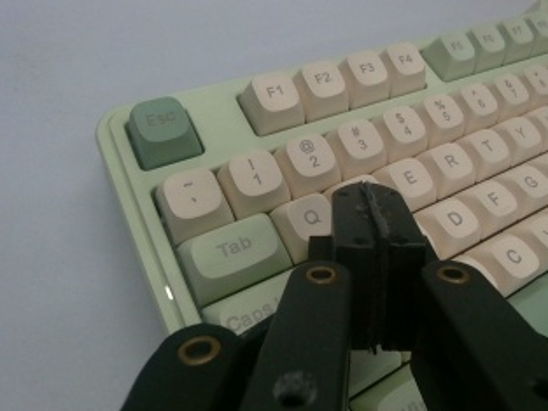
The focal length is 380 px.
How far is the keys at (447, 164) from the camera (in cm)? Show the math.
True size ≈ 1.6 cm
Edges: (439, 147), (460, 190)
Size in pixels = sqrt((460 - 439)^2 + (190 - 147)^2) = 48 px
Depth = focal length * true size / size in pixels = 380 * 1.6 / 48 = 12.7 cm
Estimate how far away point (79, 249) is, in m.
0.13
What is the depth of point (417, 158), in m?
0.13
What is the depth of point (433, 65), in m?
0.16
